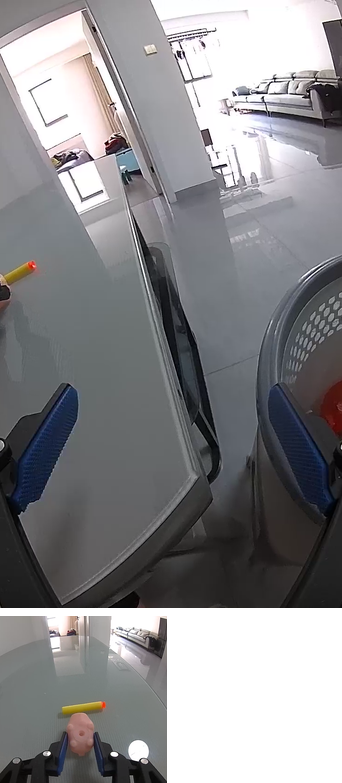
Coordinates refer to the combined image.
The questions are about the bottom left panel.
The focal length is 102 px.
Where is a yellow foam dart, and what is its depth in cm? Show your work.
Pixel: (84, 708)
Edges: (61, 711), (105, 704)
Size in the image = √((105 − 61)² + (711 − 704)²) = 45 px
Real size ≈ 7.1 cm
Distance from the camera = focal length × real size ÷ size in the image = 102 × 7.1 ÷ 45 = 16.1 cm
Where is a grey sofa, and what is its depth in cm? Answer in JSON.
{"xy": [135, 633], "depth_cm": 356.4}
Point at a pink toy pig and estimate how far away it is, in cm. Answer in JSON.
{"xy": [80, 735], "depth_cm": 11.3}
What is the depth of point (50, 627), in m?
3.984
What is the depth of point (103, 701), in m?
0.182
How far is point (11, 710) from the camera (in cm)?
17.6
